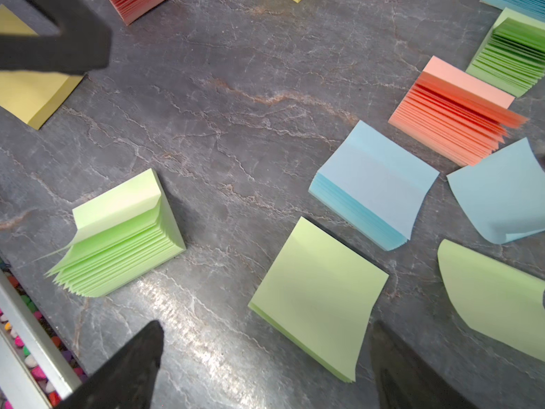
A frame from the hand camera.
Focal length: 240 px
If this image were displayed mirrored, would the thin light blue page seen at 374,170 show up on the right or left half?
left
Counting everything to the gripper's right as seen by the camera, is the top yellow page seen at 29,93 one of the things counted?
no
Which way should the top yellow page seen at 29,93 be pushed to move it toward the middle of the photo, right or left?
right
